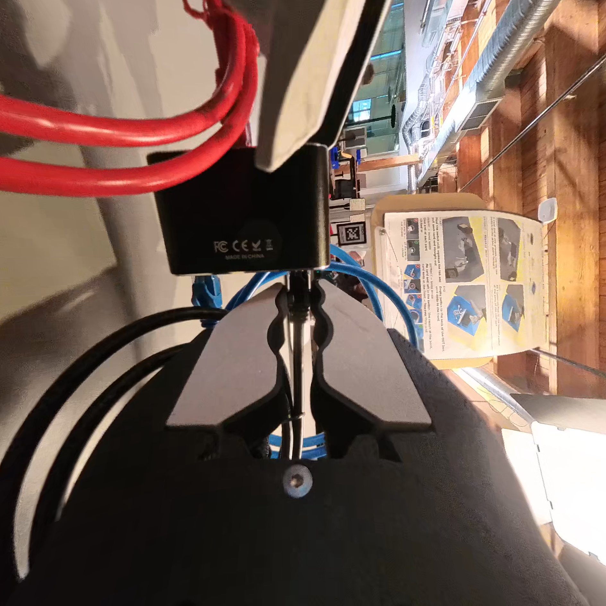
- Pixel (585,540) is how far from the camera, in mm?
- 453 millimetres
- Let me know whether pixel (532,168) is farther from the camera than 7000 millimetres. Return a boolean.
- false
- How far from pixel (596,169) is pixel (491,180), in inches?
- 53.6 inches
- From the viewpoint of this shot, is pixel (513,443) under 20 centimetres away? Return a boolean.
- false
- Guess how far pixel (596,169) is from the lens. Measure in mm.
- 2646 millimetres
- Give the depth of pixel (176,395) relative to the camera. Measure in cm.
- 7.1 centimetres
